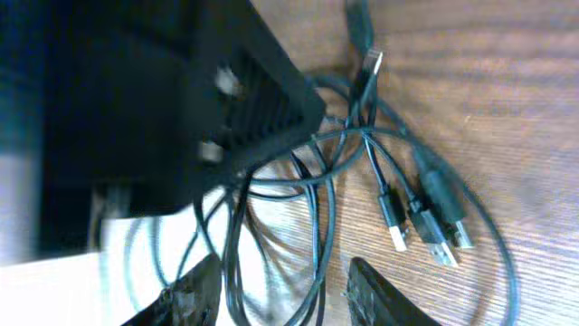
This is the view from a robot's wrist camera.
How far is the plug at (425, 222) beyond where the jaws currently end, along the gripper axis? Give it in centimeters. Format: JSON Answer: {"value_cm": 4.5}
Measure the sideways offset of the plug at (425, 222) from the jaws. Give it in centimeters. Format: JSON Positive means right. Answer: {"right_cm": 6.7}
